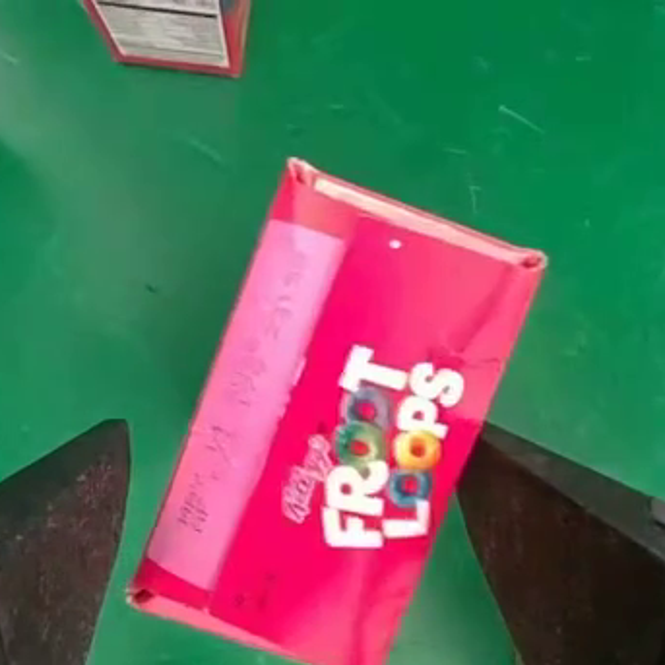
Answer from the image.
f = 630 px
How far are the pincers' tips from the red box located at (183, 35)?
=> 0.135 metres
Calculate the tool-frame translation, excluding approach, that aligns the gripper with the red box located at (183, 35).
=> left: 0.029 metres, then up: 0.076 metres
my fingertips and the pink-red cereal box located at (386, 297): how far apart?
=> 0.032 metres
